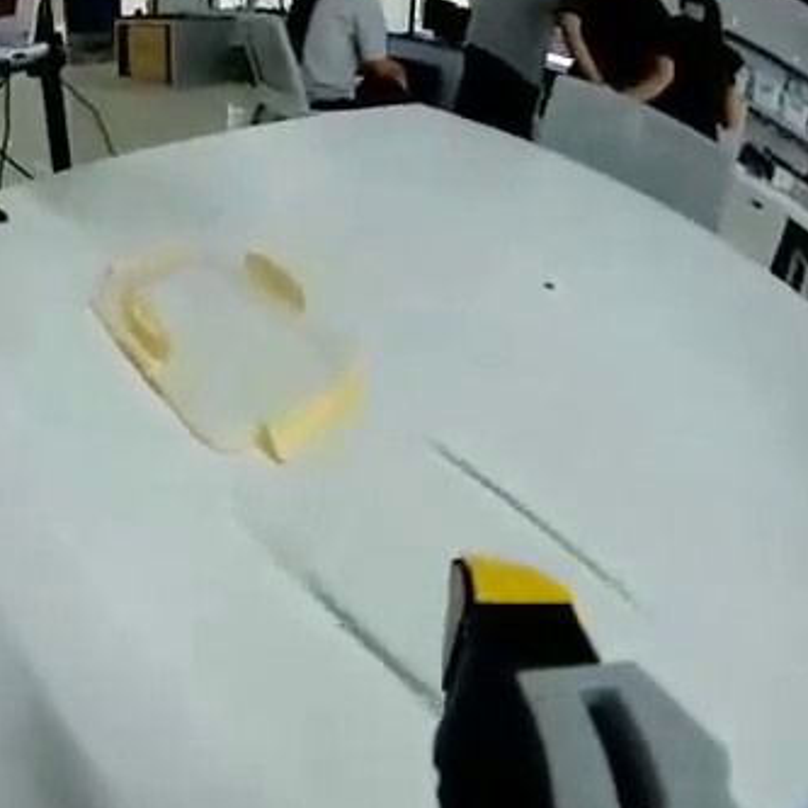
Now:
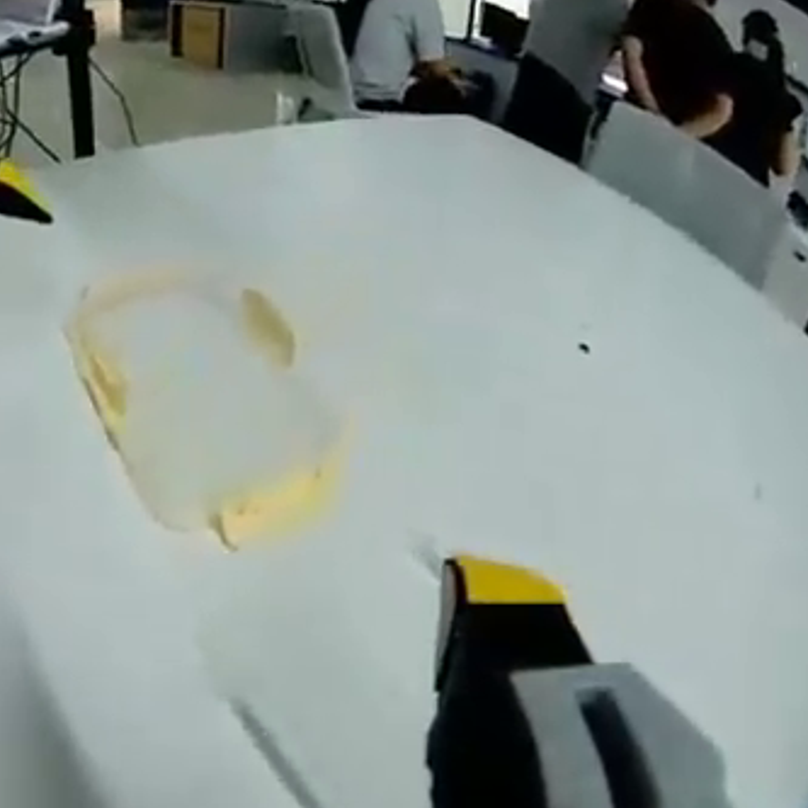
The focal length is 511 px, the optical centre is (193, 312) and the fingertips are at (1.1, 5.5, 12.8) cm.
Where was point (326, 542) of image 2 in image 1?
[359, 449]
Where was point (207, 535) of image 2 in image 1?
[255, 453]
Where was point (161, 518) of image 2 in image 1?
[210, 444]
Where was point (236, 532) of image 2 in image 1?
[284, 448]
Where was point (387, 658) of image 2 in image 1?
[430, 534]
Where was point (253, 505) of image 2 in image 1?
[292, 426]
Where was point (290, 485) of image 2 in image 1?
[317, 409]
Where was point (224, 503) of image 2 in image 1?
[268, 426]
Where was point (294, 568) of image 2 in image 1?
[336, 472]
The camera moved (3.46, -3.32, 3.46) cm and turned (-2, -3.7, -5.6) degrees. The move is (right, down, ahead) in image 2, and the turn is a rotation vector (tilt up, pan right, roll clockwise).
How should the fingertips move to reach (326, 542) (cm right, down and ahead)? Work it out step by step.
In image 1: (359, 449)
Lens distortion: too large to triangulate
Depth ≈ 20.6 cm
Right of the camera ≈ 5.9 cm
Down from the camera ≈ 10.2 cm
From the fingertips = (right, down, depth) - fingertips = (5.9, 10.2, 20.6) - (1.1, 5.5, 12.8) = (4.8, 4.7, 7.8) cm
Between the fingers? no
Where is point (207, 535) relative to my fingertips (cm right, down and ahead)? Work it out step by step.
In image 1: (255, 453)
Lens distortion: too large to triangulate
Depth ≈ 21.0 cm
Right of the camera ≈ 0.6 cm
Down from the camera ≈ 9.8 cm
From the fingertips = (right, down, depth) - fingertips = (0.6, 9.8, 21.0) - (1.1, 5.5, 12.8) = (-0.5, 4.3, 8.2) cm
Between the fingers? no
